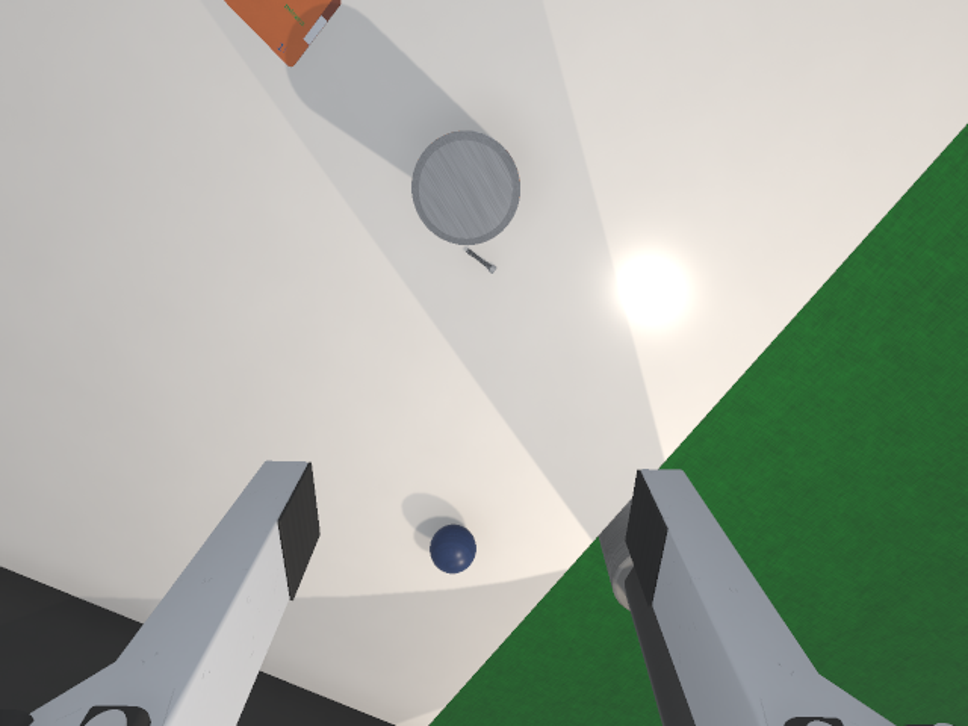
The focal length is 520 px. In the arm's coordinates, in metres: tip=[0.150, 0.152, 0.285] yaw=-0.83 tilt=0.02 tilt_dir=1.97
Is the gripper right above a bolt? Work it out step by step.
Bolt: pixel (481, 260)
Where the gripper would land: (487, 250)
Offset right in the picture ≈ -0.004 m
Offset up in the picture ≈ -0.007 m
Picture right, in the arm's axes = (cos(yaw), sin(yaw)) = (cos(-0.83), sin(-0.83)) = (0.675, -0.738)
Picture up, in the arm's axes = (-sin(yaw), cos(yaw)) = (0.738, 0.675)
Move = offset right × picture right + offset up × picture up = -0.004 × (0.675, -0.738) + (-0.007) × (0.738, 0.675) = (-0.008, -0.002) m
Target = tip + move = (0.150, 0.152) + (-0.008, -0.002) = (0.142, 0.150) m
Distance to move = √((-0.008)² + (-0.002)²) = 0.008 m
Lined up (within 0.02 m)? 0.008 < 0.02, so yes
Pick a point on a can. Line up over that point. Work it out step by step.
Can: pixel (466, 188)
Where the gripper would land: (487, 250)
Offset right in the picture ≈ -0.010 m
Offset up in the picture ≈ 0.054 m
Picture right, in the arm's axes = (cos(yaw), sin(yaw)) = (cos(-0.83), sin(-0.83)) = (0.675, -0.738)
Picture up, in the arm's axes = (-sin(yaw), cos(yaw)) = (0.738, 0.675)
Move = offset right × picture right + offset up × picture up = -0.010 × (0.675, -0.738) + 0.054 × (0.738, 0.675) = (0.033, 0.044) m
Target = tip + move = (0.150, 0.152) + (0.033, 0.044) = (0.183, 0.196) m
Distance to move = √(0.033² + 0.044²) = 0.055 m
Lined up already (within 0.02 m)? 0.055 ≥ 0.02, so no
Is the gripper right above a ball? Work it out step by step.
Ball: pixel (452, 548)
Where the gripper would land: (487, 250)
Offset right in the picture ≈ -0.023 m
Offset up in the picture ≈ -0.254 m
Picture right, in the arm's axes = (cos(yaw), sin(yaw)) = (cos(-0.83), sin(-0.83)) = (0.675, -0.738)
Picture up, in the arm's axes = (-sin(yaw), cos(yaw)) = (0.738, 0.675)
Move = offset right × picture right + offset up × picture up = -0.023 × (0.675, -0.738) + (-0.254) × (0.738, 0.675) = (-0.203, -0.154) m
Target = tip + move = (0.150, 0.152) + (-0.203, -0.154) = (-0.053, -0.002) m
Distance to move = √((-0.203)² + (-0.154)²) = 0.255 m
Lined up (within 0.02 m)? 0.255 ≥ 0.02, so no
